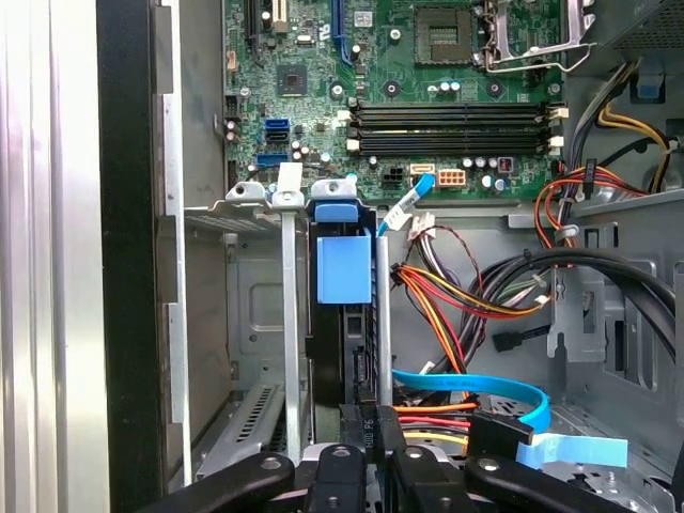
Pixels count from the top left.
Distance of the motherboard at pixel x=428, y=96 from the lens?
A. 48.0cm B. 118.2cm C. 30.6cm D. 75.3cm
C
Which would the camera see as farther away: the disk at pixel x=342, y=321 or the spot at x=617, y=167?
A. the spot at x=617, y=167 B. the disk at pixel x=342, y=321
A
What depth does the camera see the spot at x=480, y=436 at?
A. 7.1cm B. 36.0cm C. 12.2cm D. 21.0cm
C
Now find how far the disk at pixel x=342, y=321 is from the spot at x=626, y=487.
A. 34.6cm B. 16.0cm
B
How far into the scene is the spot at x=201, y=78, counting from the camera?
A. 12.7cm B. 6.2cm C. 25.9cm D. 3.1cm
C
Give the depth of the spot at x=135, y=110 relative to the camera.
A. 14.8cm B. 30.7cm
A
